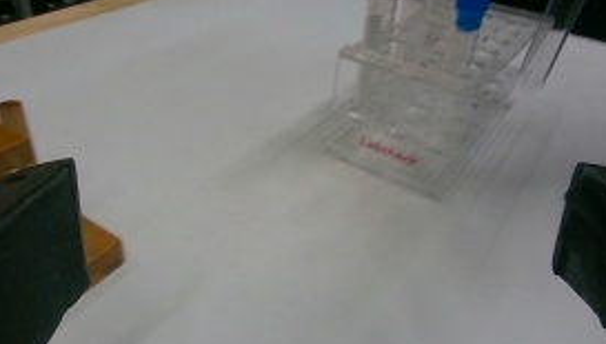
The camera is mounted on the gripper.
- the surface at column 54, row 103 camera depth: 35 cm
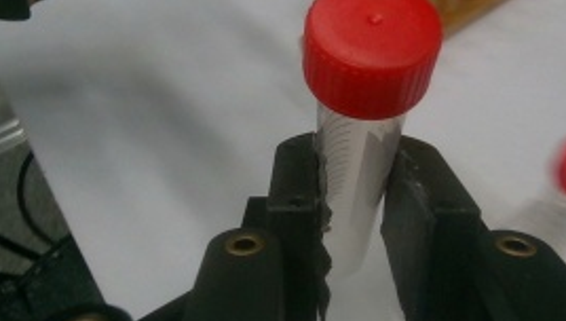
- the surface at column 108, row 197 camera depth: 30 cm
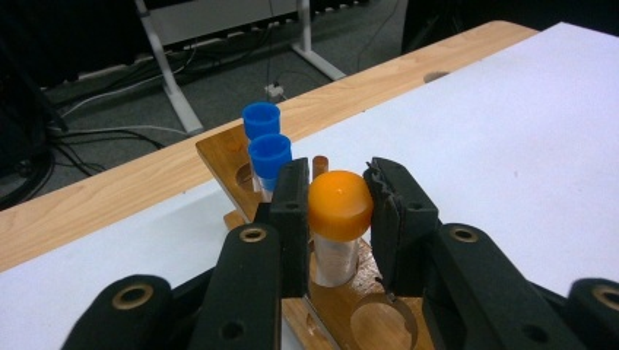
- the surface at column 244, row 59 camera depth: 181 cm
